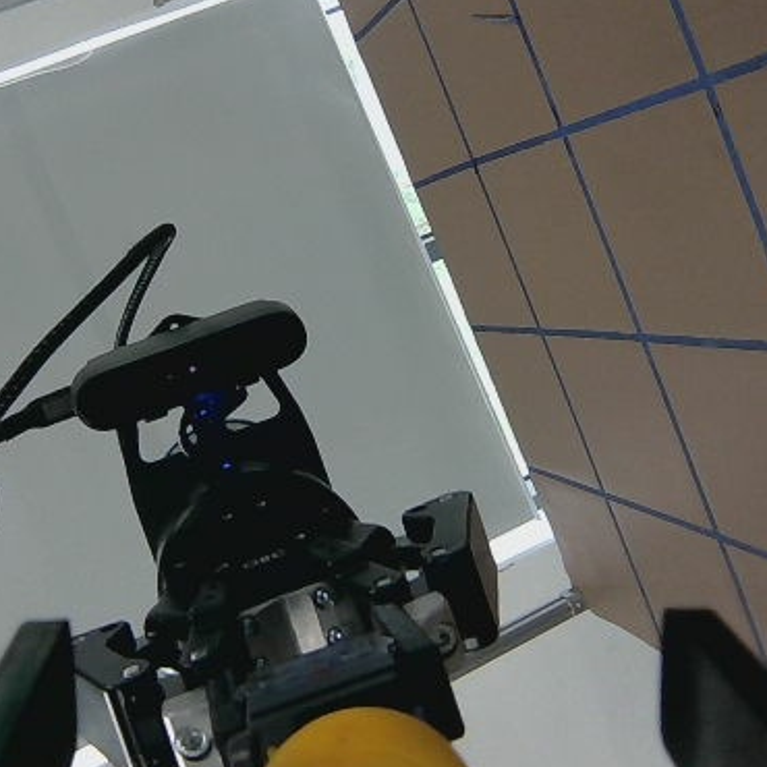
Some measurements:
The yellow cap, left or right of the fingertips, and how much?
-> 0.2 cm left
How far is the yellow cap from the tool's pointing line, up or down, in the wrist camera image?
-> 1.3 cm down
